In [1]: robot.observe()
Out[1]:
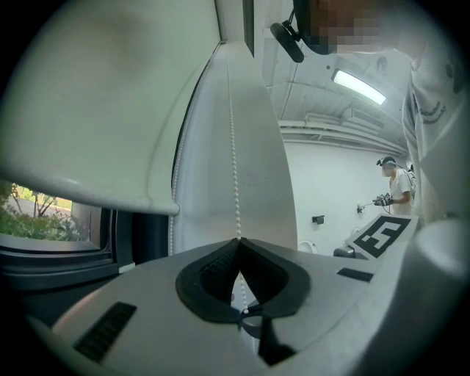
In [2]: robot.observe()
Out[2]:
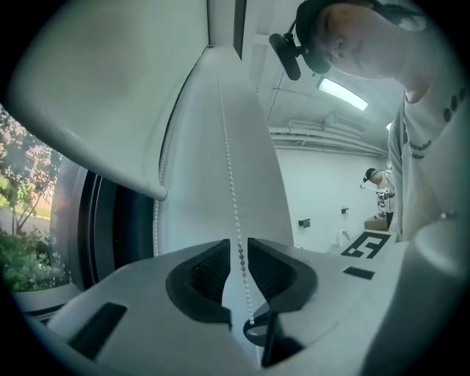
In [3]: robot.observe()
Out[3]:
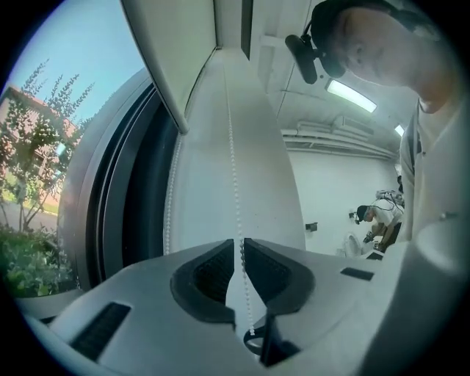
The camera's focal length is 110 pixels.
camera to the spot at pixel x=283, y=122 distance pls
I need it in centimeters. 173.9 cm
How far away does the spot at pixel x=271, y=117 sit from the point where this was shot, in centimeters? 22.2 cm
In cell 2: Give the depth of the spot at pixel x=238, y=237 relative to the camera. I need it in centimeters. 15.4 cm
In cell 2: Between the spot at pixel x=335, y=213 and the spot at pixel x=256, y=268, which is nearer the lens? the spot at pixel x=256, y=268
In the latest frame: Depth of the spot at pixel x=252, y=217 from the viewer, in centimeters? 16.1 cm
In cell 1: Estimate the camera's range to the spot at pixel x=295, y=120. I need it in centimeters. 175.0 cm
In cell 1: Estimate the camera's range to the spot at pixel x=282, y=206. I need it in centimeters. 17.2 cm
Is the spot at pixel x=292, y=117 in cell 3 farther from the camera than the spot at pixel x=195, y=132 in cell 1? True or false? true
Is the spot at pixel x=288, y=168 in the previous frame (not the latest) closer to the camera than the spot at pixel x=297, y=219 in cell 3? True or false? false
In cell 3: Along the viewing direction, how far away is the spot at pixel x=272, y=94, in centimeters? 125.8 cm
